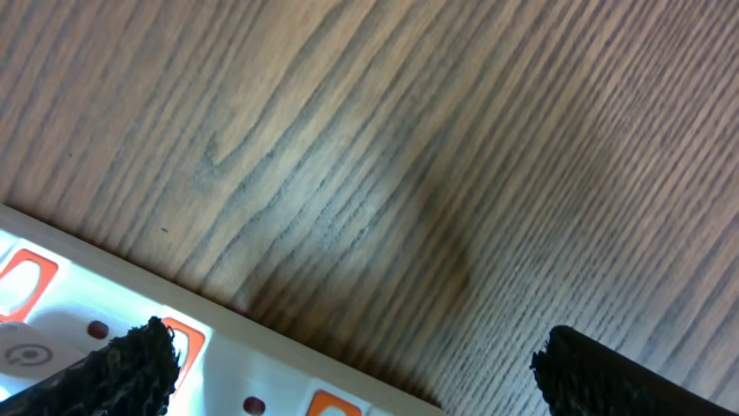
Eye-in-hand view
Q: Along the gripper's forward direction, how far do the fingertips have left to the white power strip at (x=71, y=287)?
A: About 0.024 metres
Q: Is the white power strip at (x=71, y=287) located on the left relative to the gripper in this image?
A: Yes
